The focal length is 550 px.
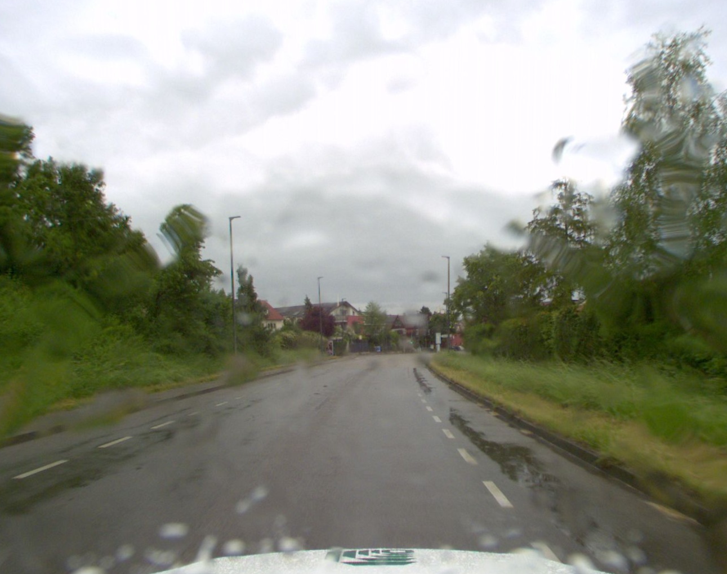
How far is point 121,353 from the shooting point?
63.5 ft

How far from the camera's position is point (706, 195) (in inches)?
562

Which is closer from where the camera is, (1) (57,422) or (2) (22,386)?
(1) (57,422)

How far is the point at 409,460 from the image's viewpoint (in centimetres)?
710

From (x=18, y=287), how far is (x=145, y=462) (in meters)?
19.3

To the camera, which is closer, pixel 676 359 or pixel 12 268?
pixel 676 359

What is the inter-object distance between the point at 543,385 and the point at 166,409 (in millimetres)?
8989

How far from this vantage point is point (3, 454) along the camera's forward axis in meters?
7.60

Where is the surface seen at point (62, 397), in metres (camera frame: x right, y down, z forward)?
(-7.43, 2.72, 13.23)

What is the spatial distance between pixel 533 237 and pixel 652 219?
64.3ft

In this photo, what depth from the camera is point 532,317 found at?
1128 inches

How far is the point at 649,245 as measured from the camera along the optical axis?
14.9 m

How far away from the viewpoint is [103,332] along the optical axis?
2249cm

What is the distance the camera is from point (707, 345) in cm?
1218

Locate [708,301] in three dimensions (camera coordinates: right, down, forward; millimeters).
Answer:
(8986, 433, 14342)

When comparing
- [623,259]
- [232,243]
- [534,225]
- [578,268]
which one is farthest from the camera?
[534,225]

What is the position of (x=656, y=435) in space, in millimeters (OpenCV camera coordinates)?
(3748, 1897, 6873)

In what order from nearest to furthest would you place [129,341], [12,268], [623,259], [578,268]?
[623,259], [578,268], [129,341], [12,268]

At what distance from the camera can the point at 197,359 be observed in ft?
85.0

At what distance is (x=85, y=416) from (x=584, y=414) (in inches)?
373

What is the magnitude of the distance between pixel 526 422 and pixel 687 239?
308 inches

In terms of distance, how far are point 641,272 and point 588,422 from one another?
338 inches

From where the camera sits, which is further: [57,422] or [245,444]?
[57,422]
